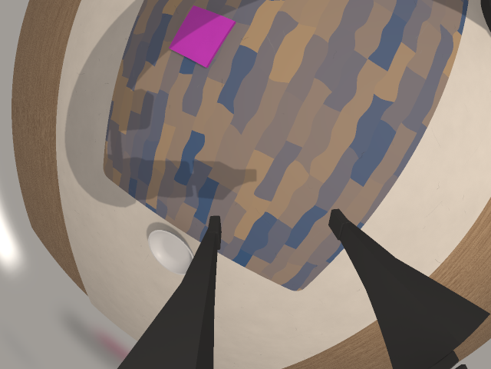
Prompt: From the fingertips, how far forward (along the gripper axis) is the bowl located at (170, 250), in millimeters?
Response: Roughly 130 millimeters.

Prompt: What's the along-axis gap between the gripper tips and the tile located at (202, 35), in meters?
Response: About 0.116 meters along the axis.

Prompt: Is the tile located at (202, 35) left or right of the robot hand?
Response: Left, as far as I can tell.

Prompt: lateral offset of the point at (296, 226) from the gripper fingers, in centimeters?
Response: From here, 4.1 centimeters right.

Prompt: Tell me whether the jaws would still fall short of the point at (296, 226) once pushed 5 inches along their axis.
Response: No

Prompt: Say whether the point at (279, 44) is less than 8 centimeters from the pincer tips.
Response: No

